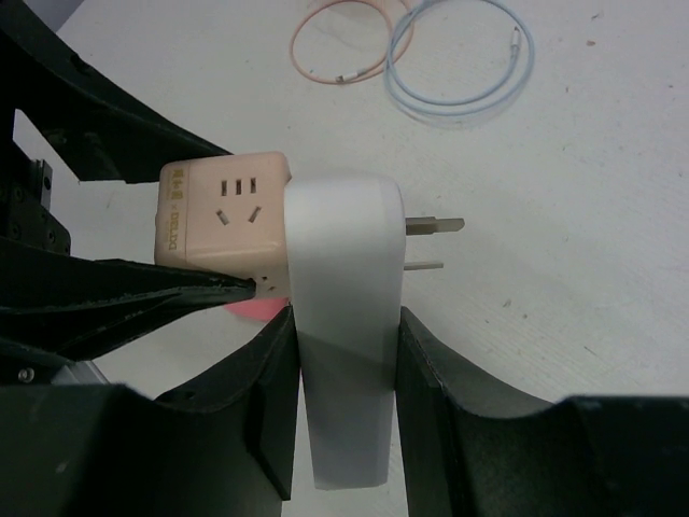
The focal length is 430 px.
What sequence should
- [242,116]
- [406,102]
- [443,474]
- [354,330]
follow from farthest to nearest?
[242,116], [406,102], [354,330], [443,474]

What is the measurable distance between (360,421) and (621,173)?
0.291 metres

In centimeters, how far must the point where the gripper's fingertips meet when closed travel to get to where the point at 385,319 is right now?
3.4

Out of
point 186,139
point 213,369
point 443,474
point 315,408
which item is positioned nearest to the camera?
point 443,474

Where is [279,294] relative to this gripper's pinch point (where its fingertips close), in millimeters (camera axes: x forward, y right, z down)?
(49, -33, -4)

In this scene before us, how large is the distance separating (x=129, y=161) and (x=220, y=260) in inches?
2.60

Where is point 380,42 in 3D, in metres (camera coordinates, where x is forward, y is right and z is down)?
(0.403, 0.026, -0.213)

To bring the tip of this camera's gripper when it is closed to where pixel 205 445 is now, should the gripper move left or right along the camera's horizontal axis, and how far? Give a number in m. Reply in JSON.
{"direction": "left", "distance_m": 0.017}

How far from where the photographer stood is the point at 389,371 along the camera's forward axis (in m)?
0.130

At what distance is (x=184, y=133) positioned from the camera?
0.185 m

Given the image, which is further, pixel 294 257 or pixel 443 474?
pixel 294 257

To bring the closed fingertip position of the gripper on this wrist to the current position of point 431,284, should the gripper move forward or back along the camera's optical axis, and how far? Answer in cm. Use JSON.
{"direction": "forward", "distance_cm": 18.1}

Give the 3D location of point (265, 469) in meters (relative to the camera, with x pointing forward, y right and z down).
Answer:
(0.081, -0.017, 0.039)

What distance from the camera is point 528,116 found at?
13.62 inches

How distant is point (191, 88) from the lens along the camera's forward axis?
450 mm

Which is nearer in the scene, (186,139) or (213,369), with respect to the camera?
(213,369)

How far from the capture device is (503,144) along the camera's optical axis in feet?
1.132

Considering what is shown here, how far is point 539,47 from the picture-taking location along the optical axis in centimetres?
35.9

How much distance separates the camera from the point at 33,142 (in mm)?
492

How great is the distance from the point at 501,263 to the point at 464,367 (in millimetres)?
249

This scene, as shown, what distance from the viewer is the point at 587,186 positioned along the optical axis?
0.320 metres

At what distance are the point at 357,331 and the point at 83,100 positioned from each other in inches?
5.21

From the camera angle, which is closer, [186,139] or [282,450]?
[282,450]

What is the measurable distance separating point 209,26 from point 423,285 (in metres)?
0.380

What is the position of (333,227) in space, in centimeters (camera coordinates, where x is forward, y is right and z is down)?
(10.3, -0.5, -0.9)

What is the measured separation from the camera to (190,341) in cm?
37.2

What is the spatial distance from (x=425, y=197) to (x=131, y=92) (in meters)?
0.361
